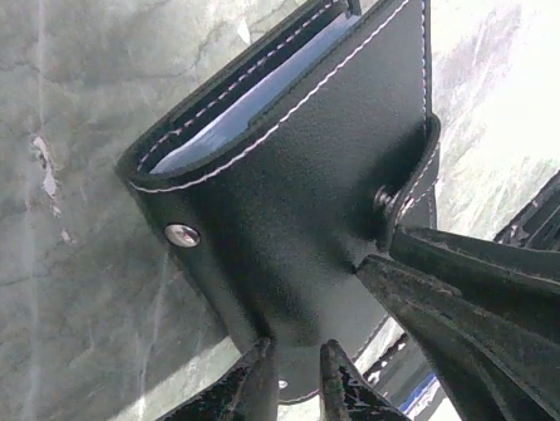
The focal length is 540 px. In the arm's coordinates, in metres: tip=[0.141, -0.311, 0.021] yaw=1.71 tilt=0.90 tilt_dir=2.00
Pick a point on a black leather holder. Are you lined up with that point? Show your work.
Black leather holder: at (295, 197)
Spot straight below the gripper: (294, 344)
Gap right in the image ≈ -0.002 m
Gap up in the image ≈ 0.047 m
Image right, in the arm's axes = (cos(yaw), sin(yaw)) = (cos(1.71), sin(1.71)) = (-0.139, 0.990)
Image up, in the arm's axes = (-sin(yaw), cos(yaw)) = (-0.990, -0.139)
Move = gap right × image right + gap up × image up = -0.002 × (-0.139, 0.990) + 0.047 × (-0.990, -0.139) = (-0.046, -0.009) m
New position = tip + move = (0.141, -0.311) + (-0.046, -0.009) = (0.095, -0.320) m
Distance to move = √((-0.046)² + (-0.009)²) = 0.047 m
Lined up (within 0.02 m)? 0.047 ≥ 0.02, so no
